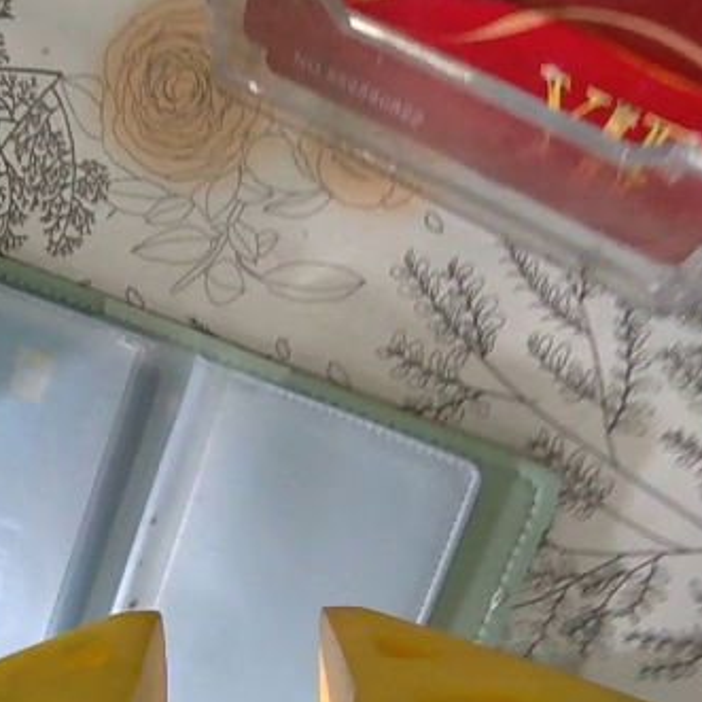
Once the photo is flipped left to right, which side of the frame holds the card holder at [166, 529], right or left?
right

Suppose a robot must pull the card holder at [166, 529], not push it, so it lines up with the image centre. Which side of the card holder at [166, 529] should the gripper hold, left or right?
right

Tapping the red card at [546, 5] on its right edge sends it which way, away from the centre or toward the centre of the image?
toward the centre

